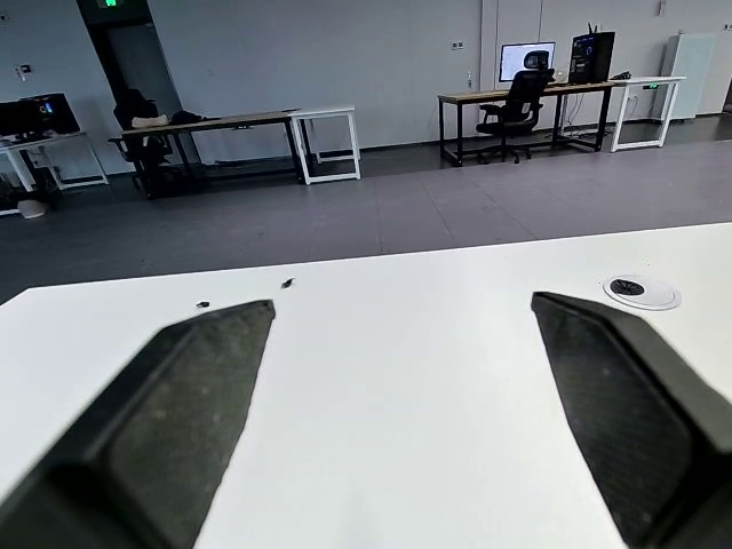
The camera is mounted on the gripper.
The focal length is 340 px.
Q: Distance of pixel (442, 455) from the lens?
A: Around 21.8 cm.
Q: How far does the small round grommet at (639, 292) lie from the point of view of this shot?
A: Around 34.5 cm.
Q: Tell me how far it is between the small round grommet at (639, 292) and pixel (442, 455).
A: Close to 27.3 cm.
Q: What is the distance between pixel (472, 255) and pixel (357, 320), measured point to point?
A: About 18.4 cm, straight-line.
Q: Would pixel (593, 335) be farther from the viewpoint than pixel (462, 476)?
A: No
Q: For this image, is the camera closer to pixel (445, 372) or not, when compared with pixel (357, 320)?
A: Yes
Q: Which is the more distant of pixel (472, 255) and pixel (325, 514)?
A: Pixel (472, 255) is the more distant one.
